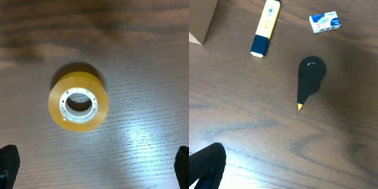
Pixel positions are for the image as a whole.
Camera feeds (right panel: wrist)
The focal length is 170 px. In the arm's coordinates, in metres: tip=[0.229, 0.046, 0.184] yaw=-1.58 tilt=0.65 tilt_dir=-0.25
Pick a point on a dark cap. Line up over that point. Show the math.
Dark cap: at (260, 44)
Where the gripper would land: (284, 137)
Error right in the image ≈ -0.046 m
Error up in the image ≈ 0.153 m
Image right, in the arm's axes = (cos(yaw), sin(yaw)) = (cos(-1.58), sin(-1.58)) = (-0.009, -1.000)
Image up, in the arm's axes = (-sin(yaw), cos(yaw)) = (1.000, -0.009)
Move = error right × image right + error up × image up = -0.046 × (-0.009, -1.000) + 0.153 × (1.000, -0.009) = (0.153, 0.045) m
New position = tip + move = (0.229, 0.046) + (0.153, 0.045) = (0.382, 0.091) m
Distance to move = √(0.153² + 0.045²) = 0.159 m
Lined up to begin with (within 0.02 m)? 0.159 ≥ 0.02, so no
